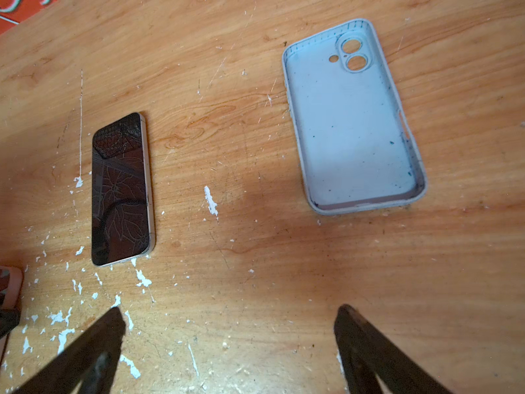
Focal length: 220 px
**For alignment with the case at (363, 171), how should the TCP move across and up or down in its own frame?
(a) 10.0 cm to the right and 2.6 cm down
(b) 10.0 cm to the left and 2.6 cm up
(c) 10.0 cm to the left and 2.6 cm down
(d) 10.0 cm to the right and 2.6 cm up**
(d)

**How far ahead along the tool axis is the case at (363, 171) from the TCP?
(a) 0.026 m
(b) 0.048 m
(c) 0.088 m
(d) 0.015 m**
(c)

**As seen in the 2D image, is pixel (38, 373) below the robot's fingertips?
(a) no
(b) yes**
(b)

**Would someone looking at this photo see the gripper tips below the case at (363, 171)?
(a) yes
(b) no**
(a)

